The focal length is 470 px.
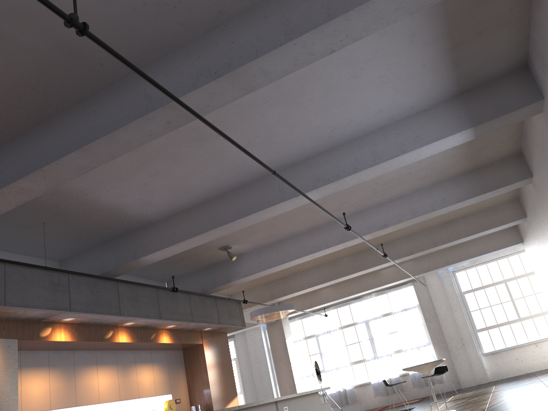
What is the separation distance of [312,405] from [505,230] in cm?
788

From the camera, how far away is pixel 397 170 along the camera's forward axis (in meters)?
7.94

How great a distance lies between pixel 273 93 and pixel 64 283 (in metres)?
4.22

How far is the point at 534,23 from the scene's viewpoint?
5003 millimetres

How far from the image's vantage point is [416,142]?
622cm

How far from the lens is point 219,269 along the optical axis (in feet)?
34.0

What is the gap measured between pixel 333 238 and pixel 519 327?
9.52m

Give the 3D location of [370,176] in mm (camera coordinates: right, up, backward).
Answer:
(1064, 555, -6651)

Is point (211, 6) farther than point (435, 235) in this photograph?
No

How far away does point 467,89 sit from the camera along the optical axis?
607 centimetres

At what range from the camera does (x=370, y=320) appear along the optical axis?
17273 mm

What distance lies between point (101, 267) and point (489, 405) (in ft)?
23.5

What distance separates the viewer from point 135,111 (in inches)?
170

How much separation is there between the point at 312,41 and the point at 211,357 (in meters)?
8.28

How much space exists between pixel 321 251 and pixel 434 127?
4.11 meters

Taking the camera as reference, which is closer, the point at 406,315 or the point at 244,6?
the point at 244,6

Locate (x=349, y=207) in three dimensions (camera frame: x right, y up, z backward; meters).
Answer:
(1.06, 0.16, -9.05)

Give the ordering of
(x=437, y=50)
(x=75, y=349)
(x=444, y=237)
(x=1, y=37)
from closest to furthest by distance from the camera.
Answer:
(x=1, y=37) → (x=437, y=50) → (x=75, y=349) → (x=444, y=237)

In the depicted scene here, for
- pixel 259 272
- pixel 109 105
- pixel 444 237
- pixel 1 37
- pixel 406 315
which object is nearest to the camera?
pixel 1 37

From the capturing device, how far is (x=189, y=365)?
10386mm

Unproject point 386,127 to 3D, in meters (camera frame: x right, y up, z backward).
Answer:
(1.25, 1.21, -6.44)

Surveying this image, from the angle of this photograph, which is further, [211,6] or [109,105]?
[109,105]

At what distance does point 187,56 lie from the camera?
13.9 ft
